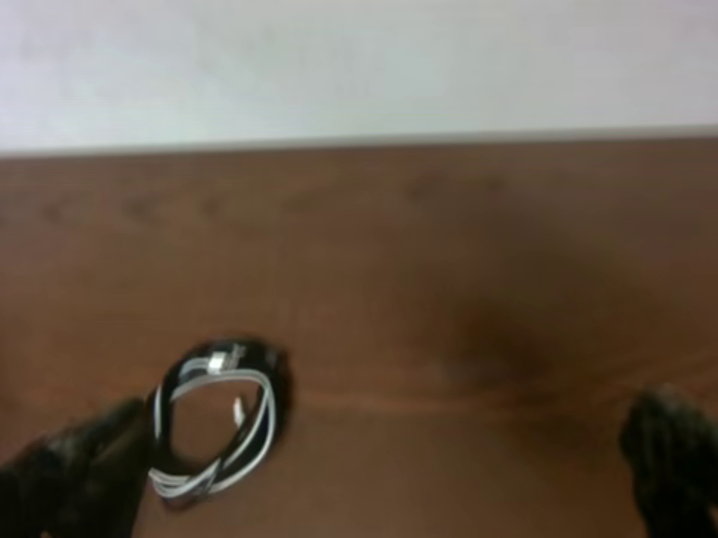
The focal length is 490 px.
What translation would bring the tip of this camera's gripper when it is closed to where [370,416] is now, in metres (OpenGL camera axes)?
(0.006, -0.090, -0.317)

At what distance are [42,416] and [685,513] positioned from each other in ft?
1.661

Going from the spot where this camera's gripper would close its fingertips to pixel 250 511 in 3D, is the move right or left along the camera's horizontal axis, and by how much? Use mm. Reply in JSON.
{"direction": "left", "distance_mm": 87}

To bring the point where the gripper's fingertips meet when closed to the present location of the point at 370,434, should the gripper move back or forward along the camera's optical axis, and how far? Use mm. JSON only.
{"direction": "forward", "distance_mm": 308}

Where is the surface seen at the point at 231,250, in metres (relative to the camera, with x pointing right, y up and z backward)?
(-0.138, 0.020, -0.534)

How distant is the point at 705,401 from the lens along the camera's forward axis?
38.7 cm

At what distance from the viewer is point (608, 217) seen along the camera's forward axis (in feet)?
1.660

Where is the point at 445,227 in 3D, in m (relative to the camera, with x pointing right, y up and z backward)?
(0.093, 0.044, -0.521)

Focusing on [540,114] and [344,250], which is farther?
[540,114]

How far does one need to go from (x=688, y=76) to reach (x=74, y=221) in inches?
28.20

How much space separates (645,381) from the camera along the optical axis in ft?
1.318

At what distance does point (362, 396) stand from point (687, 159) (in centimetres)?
46.2

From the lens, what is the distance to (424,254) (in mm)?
503

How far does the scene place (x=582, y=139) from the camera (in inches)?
22.74

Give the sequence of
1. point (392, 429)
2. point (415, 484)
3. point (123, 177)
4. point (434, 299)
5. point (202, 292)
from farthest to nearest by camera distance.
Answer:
point (123, 177)
point (202, 292)
point (434, 299)
point (392, 429)
point (415, 484)

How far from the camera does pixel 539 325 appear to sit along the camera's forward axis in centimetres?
44.3

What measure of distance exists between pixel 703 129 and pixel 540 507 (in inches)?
19.12

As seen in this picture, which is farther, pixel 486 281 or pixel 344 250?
pixel 344 250

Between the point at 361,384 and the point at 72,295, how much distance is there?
0.325 metres

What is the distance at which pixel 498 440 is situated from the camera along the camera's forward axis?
0.388 m

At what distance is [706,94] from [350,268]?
17.44 inches

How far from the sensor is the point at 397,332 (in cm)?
45.5

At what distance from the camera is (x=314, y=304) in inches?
19.00

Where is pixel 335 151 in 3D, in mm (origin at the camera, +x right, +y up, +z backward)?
(-28, 147, -609)

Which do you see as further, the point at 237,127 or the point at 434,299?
the point at 237,127

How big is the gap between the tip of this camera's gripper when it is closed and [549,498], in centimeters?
33.0

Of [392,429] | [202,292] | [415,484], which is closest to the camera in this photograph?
[415,484]
